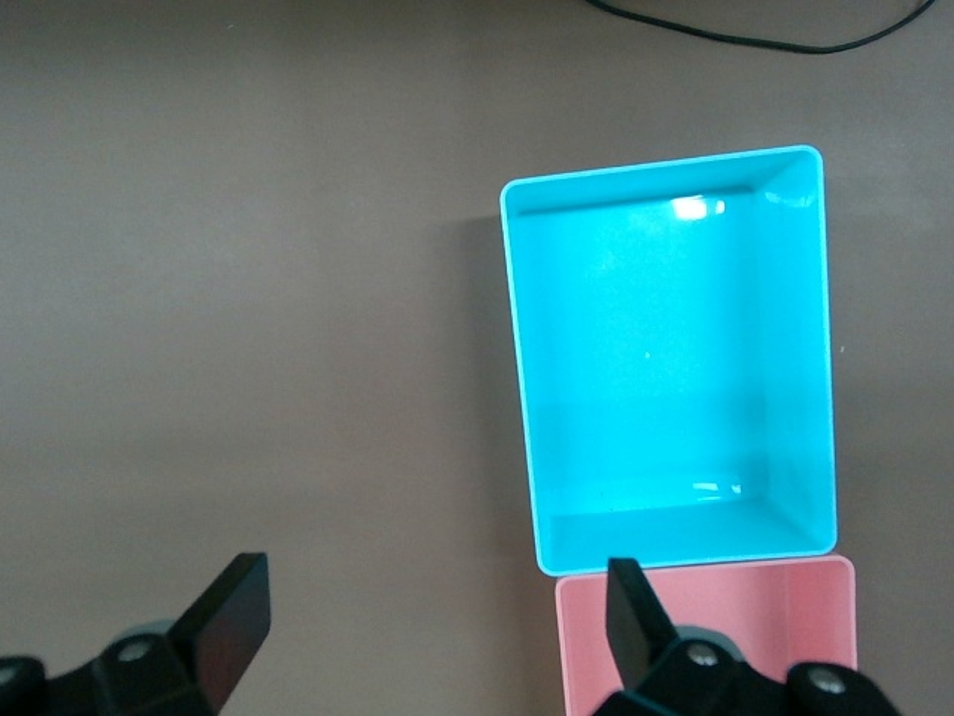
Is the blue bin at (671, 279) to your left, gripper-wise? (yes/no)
no
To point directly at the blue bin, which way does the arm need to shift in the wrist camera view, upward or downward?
up
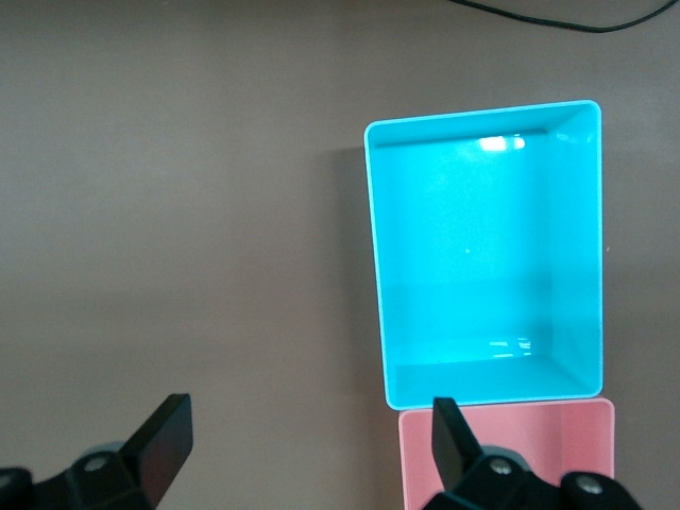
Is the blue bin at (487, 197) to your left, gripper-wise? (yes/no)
no
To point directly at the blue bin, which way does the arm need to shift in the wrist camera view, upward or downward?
up
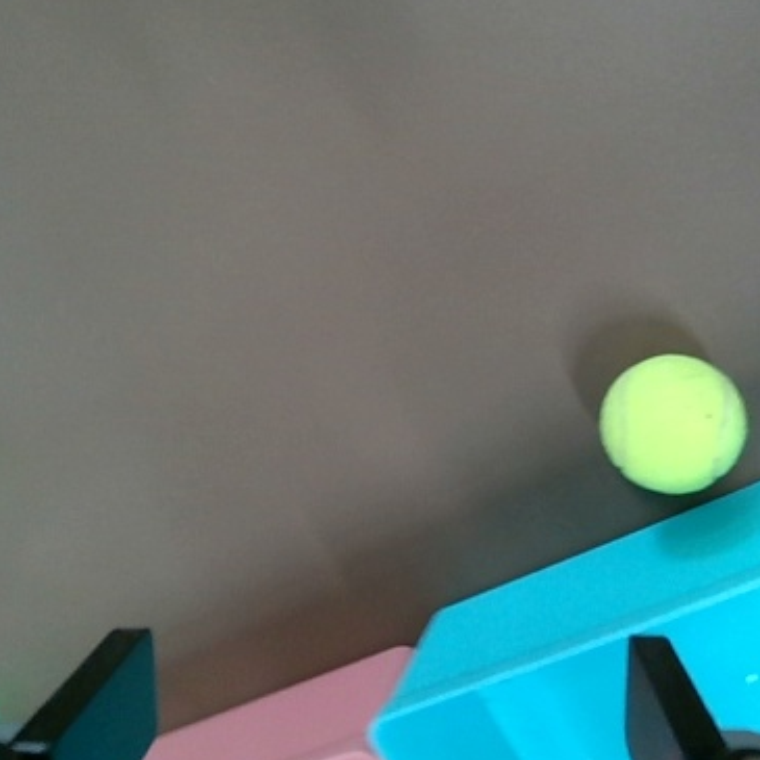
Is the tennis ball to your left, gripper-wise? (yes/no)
no
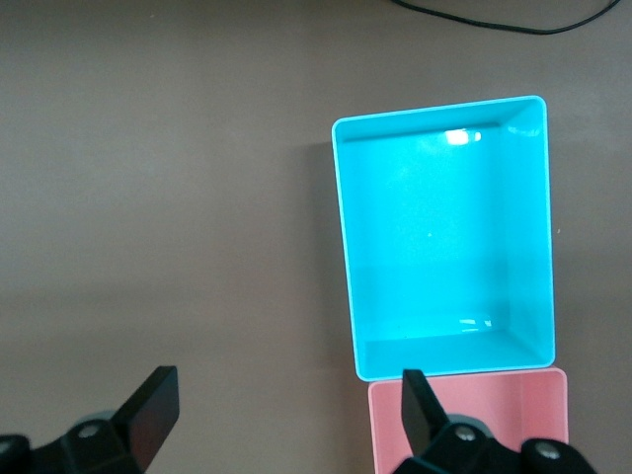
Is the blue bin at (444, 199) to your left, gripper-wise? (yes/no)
no
